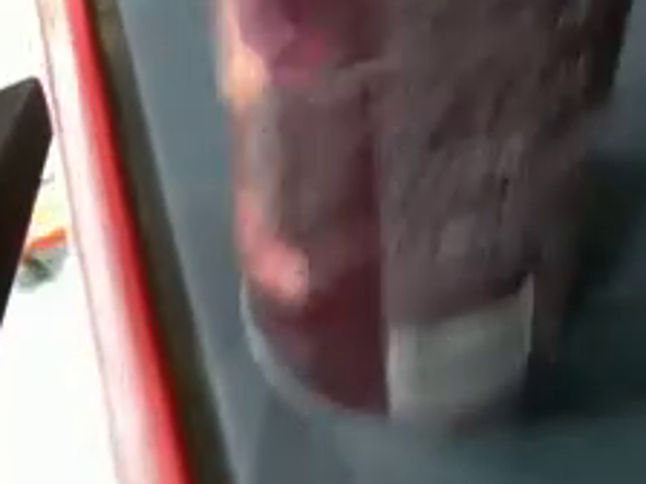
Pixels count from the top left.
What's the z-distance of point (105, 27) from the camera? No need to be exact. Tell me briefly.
It's about 26 cm away.
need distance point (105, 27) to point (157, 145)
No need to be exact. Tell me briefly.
I'd say 5 cm.
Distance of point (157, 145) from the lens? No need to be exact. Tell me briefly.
It's roughly 23 cm from the lens.
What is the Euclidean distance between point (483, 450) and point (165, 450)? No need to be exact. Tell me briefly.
The distance is about 6 cm.
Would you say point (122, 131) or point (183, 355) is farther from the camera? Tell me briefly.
Point (122, 131) is deeper.
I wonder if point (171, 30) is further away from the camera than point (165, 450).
yes
